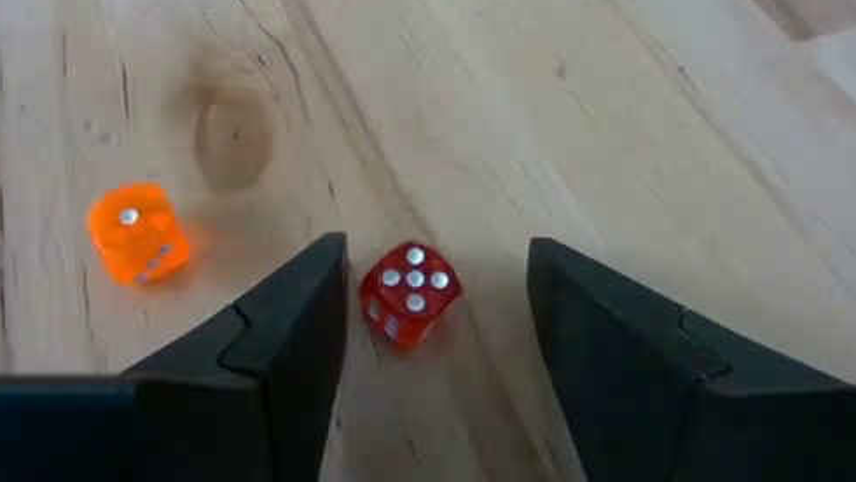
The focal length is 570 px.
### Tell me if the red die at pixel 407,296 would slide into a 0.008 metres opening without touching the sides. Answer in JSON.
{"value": false}

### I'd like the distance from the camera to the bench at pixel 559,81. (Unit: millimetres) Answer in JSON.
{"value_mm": 144}

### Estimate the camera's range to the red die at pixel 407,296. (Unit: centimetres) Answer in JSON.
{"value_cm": 9.9}

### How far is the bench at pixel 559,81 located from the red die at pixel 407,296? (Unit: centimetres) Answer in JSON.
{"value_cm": 7.5}

